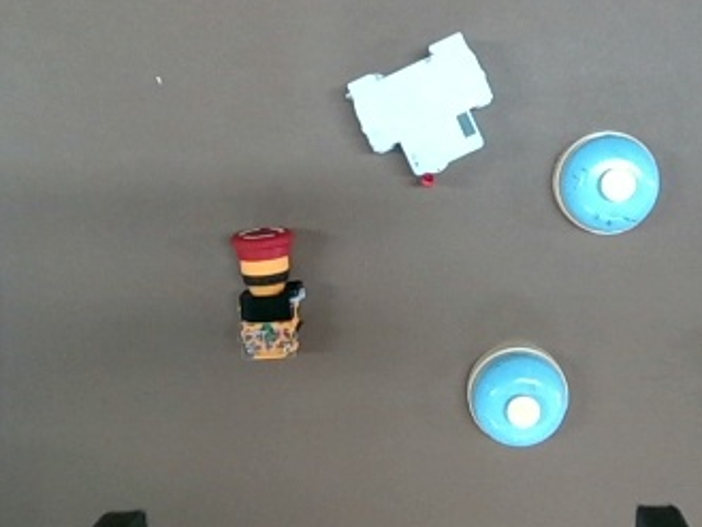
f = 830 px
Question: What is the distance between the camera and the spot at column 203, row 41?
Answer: 52 centimetres

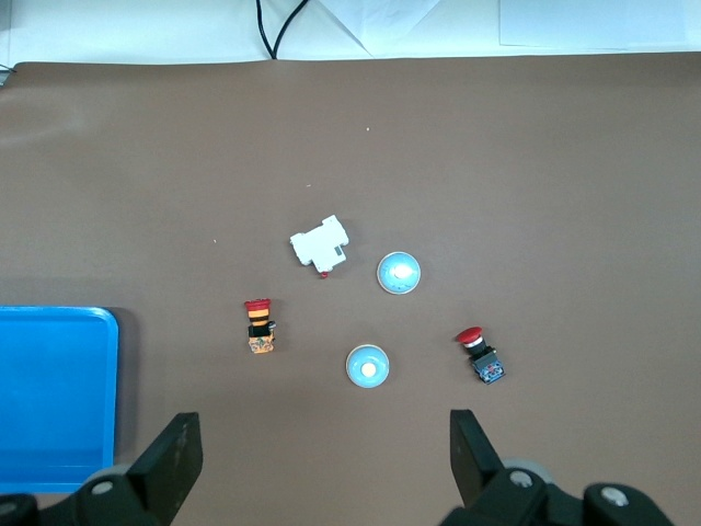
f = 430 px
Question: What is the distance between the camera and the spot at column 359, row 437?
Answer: 63 centimetres

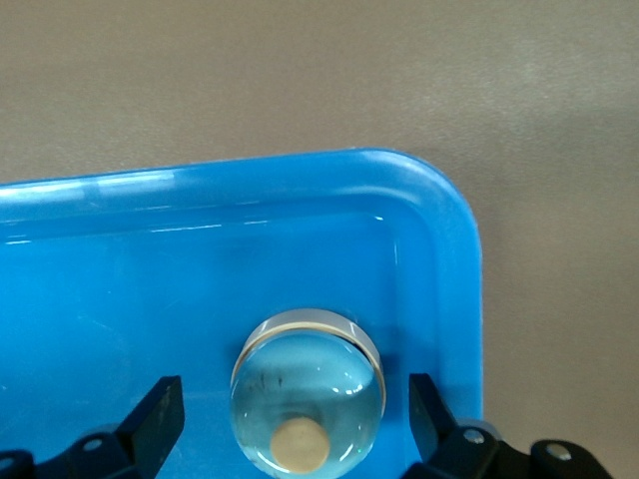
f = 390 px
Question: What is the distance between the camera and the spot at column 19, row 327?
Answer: 17 centimetres

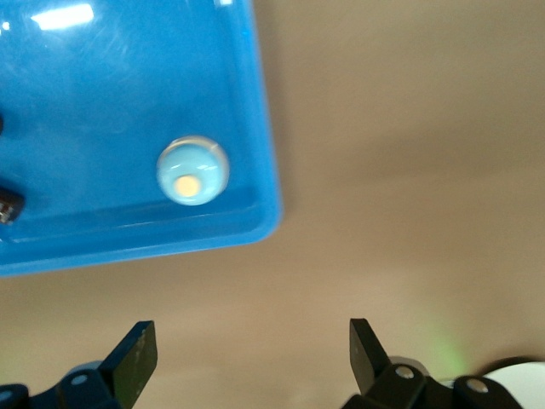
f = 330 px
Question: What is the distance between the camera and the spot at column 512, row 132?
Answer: 32 centimetres

